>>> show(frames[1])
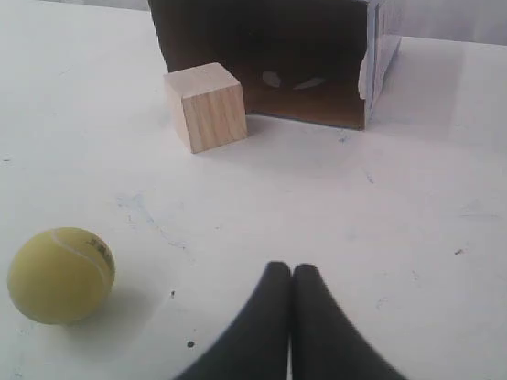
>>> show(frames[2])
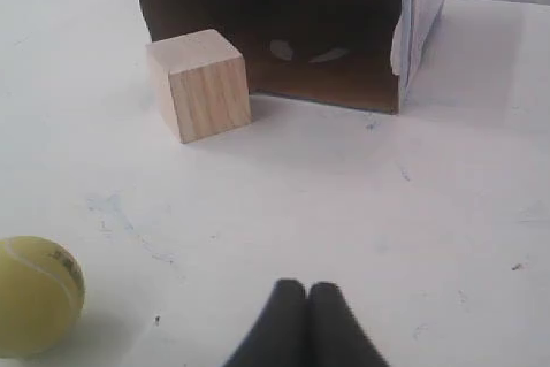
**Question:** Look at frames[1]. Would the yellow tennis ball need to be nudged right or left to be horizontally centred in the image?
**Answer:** Right

